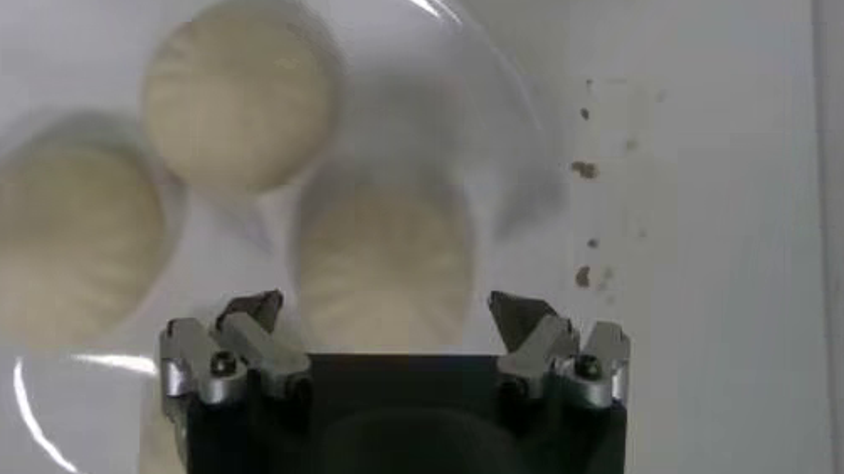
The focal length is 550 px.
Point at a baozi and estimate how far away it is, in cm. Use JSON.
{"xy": [380, 263], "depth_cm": 24.7}
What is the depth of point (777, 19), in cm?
30.9
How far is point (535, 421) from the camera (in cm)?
13.8
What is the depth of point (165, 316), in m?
0.241
